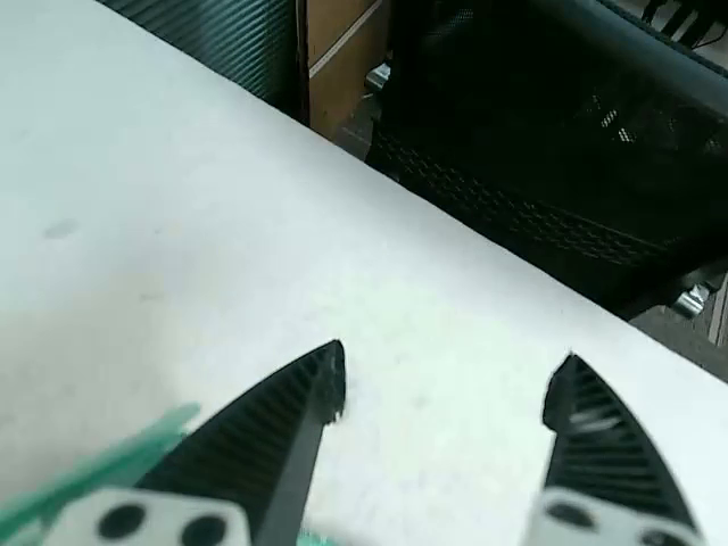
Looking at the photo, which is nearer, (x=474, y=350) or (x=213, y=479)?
(x=213, y=479)

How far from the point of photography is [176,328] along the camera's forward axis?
36.0 centimetres

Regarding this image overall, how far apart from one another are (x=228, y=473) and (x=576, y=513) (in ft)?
0.18

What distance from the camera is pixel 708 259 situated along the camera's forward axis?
1.602 feet

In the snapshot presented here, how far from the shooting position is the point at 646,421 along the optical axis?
395 mm

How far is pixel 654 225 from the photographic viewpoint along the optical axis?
1.641 ft

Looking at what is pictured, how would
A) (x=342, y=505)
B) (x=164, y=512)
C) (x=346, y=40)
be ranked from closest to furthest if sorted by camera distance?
1. (x=164, y=512)
2. (x=342, y=505)
3. (x=346, y=40)

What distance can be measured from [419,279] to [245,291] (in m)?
0.14

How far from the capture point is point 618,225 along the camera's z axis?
52.5 cm

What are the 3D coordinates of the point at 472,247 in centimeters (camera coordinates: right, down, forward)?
(8.4, -2.2, 44.0)

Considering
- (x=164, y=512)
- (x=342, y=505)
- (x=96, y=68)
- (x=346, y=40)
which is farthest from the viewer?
(x=346, y=40)

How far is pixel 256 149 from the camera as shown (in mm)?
440

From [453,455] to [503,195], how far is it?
315 mm

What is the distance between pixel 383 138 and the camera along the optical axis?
63.4 cm

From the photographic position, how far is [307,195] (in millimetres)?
430

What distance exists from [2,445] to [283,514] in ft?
1.01

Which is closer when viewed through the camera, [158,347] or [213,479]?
[213,479]

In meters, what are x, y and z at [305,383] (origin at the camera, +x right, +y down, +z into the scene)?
(-0.015, 0.024, 0.113)

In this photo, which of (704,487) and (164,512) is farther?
(704,487)

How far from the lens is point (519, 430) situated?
37.4 cm

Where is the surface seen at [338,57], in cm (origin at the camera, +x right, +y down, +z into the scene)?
(-8.6, -51.6, 122.8)

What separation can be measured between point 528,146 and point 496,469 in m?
0.30

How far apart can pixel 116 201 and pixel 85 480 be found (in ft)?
0.66
